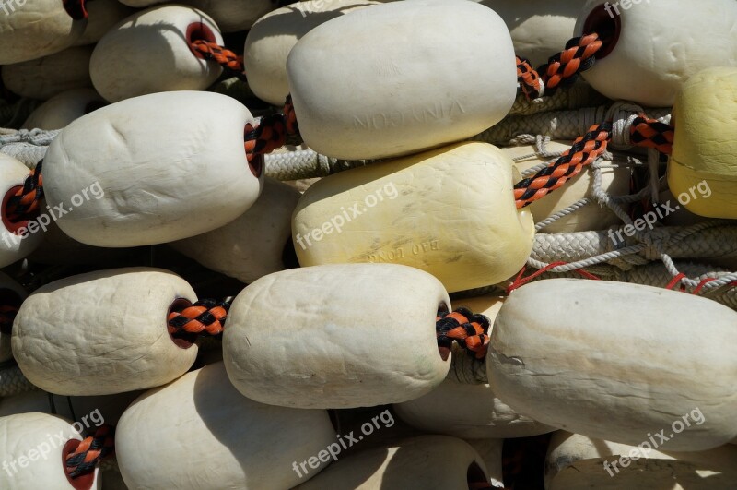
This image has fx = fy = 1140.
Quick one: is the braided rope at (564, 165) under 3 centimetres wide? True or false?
true
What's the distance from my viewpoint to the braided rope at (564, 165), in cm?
approx. 69.1 centimetres
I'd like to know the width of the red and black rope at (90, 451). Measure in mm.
approx. 16 millimetres
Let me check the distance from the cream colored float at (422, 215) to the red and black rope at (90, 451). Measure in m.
approx. 0.247 metres
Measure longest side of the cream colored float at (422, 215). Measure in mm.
approx. 136 millimetres
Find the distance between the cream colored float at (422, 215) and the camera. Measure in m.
approx. 0.647 metres
